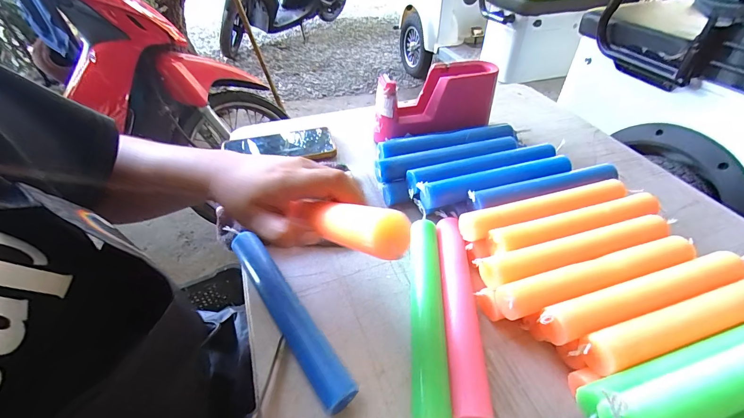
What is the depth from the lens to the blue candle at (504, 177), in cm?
39.9
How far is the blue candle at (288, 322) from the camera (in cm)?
30.8
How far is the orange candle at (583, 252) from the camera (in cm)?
32.6
